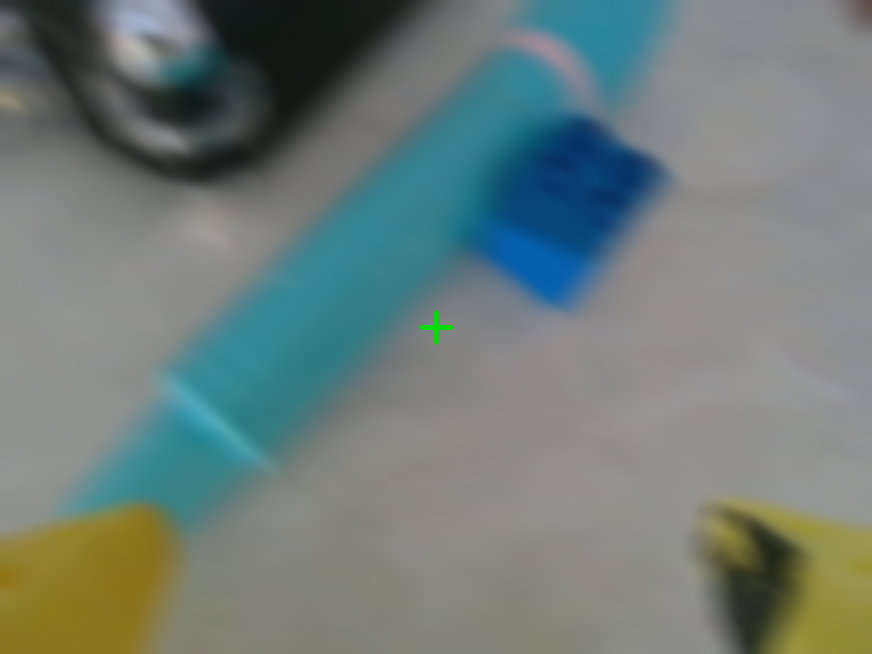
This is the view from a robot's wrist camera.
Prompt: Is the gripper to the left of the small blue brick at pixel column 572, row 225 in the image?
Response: Yes.

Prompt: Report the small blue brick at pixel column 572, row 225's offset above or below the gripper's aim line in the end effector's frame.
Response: Jog 0.036m up.

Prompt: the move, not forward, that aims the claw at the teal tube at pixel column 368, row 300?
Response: Correction is 0.016m left and 0.022m up.

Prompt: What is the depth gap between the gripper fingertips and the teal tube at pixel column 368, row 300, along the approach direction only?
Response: Roughly 0.050m ahead of the tips.

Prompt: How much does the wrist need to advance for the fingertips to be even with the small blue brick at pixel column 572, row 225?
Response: About 0.065m along the axis.

